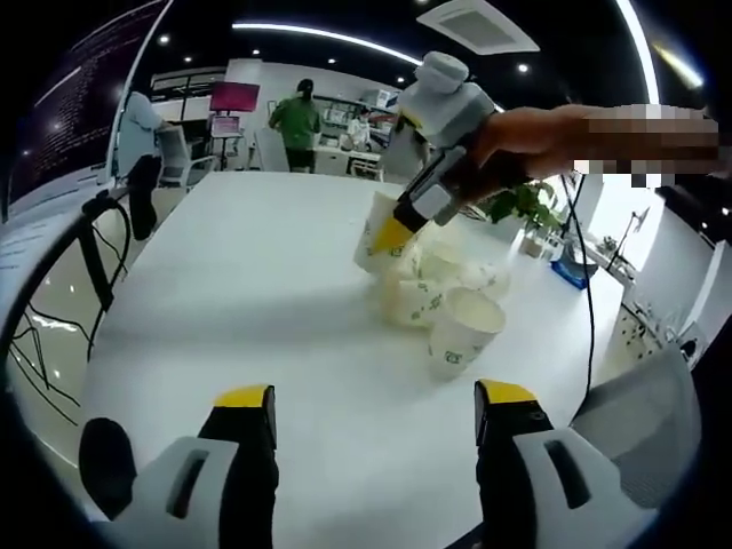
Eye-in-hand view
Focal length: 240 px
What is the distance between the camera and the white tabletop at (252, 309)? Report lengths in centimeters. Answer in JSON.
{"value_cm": 26.9}

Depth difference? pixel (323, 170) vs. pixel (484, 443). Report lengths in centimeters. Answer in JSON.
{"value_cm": 255.9}

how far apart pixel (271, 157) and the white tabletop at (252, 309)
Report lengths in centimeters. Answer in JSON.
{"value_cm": 119.0}

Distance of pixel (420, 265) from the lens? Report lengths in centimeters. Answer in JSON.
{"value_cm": 33.5}

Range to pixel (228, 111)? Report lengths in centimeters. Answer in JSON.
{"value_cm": 198.6}

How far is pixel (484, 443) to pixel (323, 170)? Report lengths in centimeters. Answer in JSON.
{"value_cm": 293.5}

